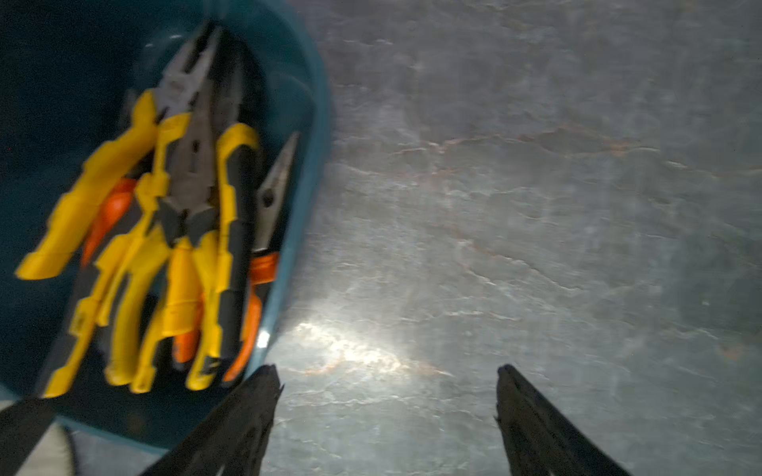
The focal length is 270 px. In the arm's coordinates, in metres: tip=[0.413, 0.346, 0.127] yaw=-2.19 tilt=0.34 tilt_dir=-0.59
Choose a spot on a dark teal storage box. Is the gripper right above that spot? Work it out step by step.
Dark teal storage box: at (80, 50)
Going straight down, the gripper lands at: (385, 282)
Error right in the picture ≈ -0.176 m
Error up in the picture ≈ 0.139 m
Picture right, in the arm's axes = (cos(yaw), sin(yaw)) = (cos(-2.19), sin(-2.19)) = (-0.580, -0.814)
Picture up, in the arm's axes = (-sin(yaw), cos(yaw)) = (0.814, -0.580)
Move = error right * picture right + error up * picture up = -0.176 * (-0.580, -0.814) + 0.139 * (0.814, -0.580) = (0.215, 0.063) m
New position = tip + move = (0.413, 0.346) + (0.215, 0.063) = (0.628, 0.409) m
Length of the move = sqrt(0.215^2 + 0.063^2) = 0.224 m
Lined up (within 0.02 m)? 0.224 >= 0.02, so no
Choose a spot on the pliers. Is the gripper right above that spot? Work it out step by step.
Pliers: at (162, 106)
Going straight down, the gripper lands at: (385, 282)
Error right in the picture ≈ -0.131 m
Error up in the picture ≈ 0.109 m
Picture right, in the arm's axes = (cos(yaw), sin(yaw)) = (cos(-2.19), sin(-2.19)) = (-0.580, -0.814)
Picture up, in the arm's axes = (-sin(yaw), cos(yaw)) = (0.814, -0.580)
Move = error right * picture right + error up * picture up = -0.131 * (-0.580, -0.814) + 0.109 * (0.814, -0.580) = (0.165, 0.043) m
New position = tip + move = (0.413, 0.346) + (0.165, 0.043) = (0.578, 0.389) m
Length of the move = sqrt(0.165^2 + 0.043^2) = 0.171 m
Lined up (within 0.02 m)? 0.171 >= 0.02, so no
